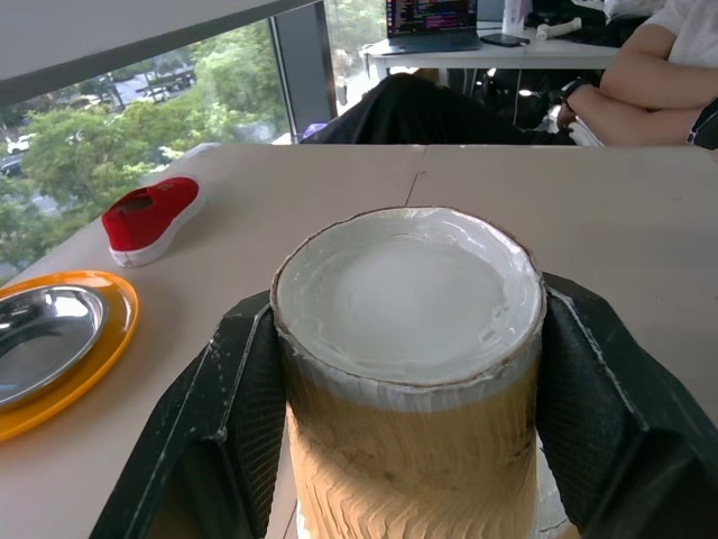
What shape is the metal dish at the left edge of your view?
It is round and shallow, with a raised rim.
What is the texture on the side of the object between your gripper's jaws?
Its side is covered in uneven, wavy ridges.
How distant is the spot at <614, 137> from the laptop seen at <433, 23> (mm)? A rough figure will do.
457
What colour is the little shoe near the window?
Red with a white sole
How far is the laptop seen at <433, 23> from me, looking through this camera (mm)? A rough figure will do.
973
What's the camera-distance offset of the spot at <411, 63> beyond the spot at <145, 218> (mm)? A rough figure will do.
496
Checking: how far is the spot at <399, 301> from my camera right now (mm)? A rough figure will do.
87
